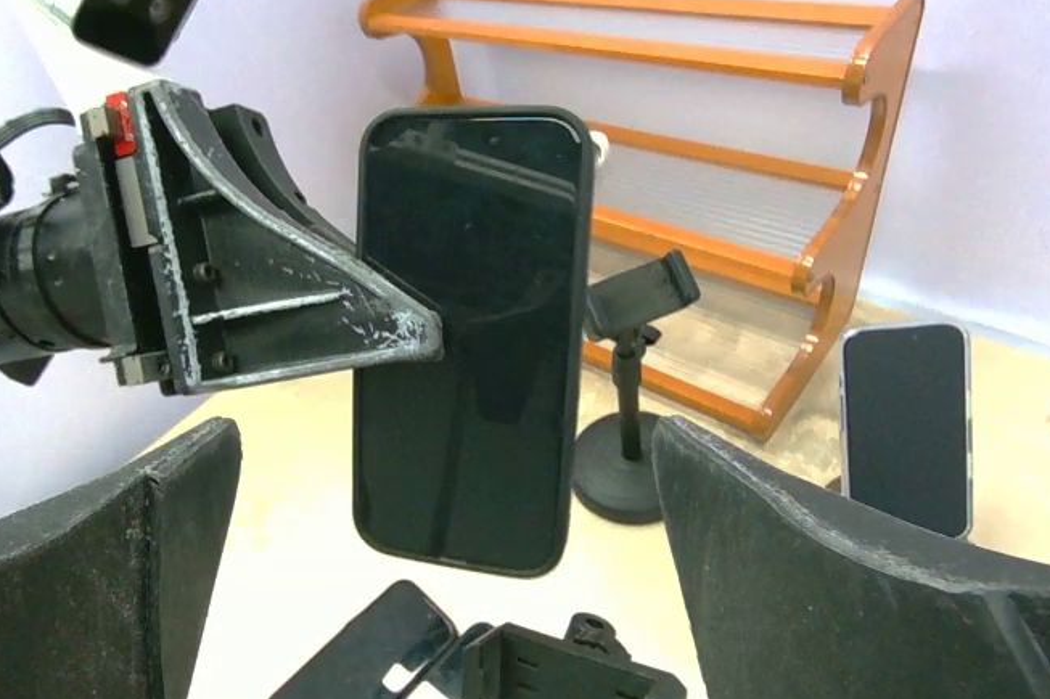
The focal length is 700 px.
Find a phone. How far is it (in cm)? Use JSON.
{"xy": [471, 339], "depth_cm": 22.0}
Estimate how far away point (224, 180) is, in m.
0.216
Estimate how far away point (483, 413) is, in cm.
22.3
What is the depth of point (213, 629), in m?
0.597
